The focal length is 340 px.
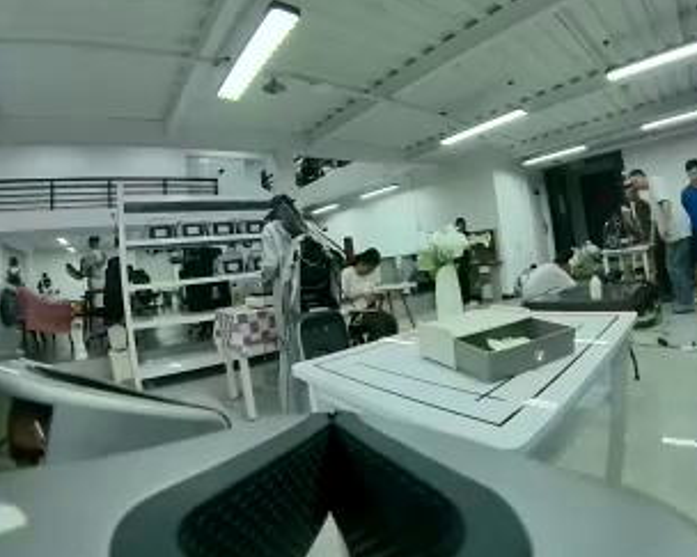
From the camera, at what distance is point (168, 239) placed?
10.406 ft

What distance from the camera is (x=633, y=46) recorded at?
2473 mm

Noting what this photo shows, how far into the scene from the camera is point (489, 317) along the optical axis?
2.572ft

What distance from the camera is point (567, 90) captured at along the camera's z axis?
11.222 feet

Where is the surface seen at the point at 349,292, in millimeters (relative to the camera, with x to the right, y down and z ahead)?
(11, 123, 3051)

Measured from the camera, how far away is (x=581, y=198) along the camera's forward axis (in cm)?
471.6

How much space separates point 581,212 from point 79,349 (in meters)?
7.487

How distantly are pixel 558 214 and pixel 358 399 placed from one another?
18.095ft

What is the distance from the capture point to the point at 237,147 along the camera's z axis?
12.934 feet

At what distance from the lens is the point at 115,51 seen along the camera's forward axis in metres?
2.003

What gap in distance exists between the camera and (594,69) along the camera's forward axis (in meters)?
3.040

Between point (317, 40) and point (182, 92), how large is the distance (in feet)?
4.169

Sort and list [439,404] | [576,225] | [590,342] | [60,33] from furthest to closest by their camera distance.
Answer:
[576,225], [60,33], [590,342], [439,404]

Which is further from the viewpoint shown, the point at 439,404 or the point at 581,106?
the point at 581,106

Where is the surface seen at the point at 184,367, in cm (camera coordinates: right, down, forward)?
(-158.3, 89.6, 314.2)

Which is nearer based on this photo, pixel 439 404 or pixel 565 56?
pixel 439 404

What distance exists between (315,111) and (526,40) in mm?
2400
